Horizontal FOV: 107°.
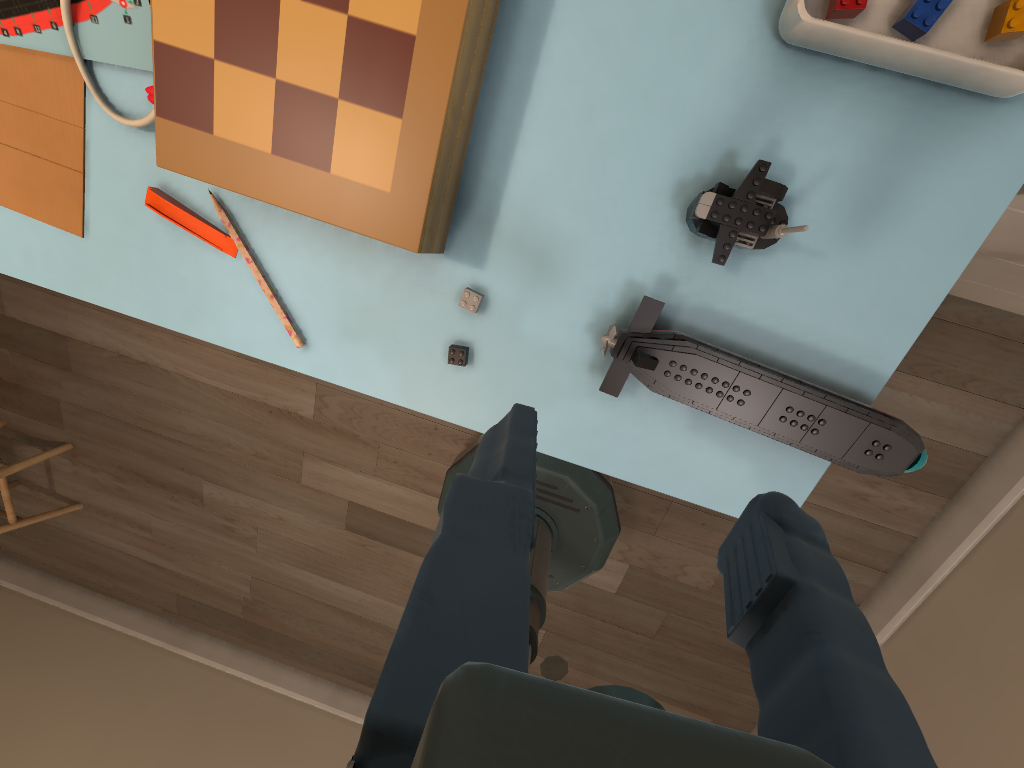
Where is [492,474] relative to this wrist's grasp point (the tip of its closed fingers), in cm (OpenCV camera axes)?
(-1.2, 0.1, -4.4)

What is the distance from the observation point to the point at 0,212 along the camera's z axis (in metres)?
0.367

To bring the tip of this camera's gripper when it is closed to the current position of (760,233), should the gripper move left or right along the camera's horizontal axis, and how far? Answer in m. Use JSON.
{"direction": "right", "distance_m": 0.157}

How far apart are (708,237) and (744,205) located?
0.096 feet

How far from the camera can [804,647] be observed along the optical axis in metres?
0.084

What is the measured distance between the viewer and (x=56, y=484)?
5.279 feet

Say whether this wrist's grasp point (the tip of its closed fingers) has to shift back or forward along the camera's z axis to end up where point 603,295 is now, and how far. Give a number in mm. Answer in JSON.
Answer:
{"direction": "forward", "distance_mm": 154}

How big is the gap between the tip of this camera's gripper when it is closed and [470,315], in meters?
0.200

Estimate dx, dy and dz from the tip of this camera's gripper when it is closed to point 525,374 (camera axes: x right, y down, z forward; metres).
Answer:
(0.006, -0.032, 0.186)

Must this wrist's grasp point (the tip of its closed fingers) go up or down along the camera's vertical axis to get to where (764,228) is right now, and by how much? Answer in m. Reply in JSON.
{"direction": "up", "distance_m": 0.125}

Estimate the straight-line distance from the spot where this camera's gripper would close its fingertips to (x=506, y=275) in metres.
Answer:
0.197

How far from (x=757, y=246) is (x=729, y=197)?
0.043m

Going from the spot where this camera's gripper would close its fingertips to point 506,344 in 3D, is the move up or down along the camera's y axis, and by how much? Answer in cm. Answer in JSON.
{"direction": "up", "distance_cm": 5.8}

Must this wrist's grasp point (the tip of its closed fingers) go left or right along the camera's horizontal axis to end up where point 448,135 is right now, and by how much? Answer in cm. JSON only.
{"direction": "left", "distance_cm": 4.7}

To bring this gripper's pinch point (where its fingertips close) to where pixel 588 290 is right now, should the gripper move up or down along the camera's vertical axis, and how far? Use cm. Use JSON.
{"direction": "up", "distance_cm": 9.9}

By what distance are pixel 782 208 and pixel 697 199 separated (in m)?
0.056

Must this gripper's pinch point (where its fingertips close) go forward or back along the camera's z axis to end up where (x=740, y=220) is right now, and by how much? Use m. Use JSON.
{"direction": "forward", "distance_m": 0.097}

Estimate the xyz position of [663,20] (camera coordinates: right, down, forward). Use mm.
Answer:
(98, -234, 243)

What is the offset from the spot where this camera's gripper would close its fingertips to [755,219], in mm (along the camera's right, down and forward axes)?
(152, -131, 97)

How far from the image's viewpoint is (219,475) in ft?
4.730
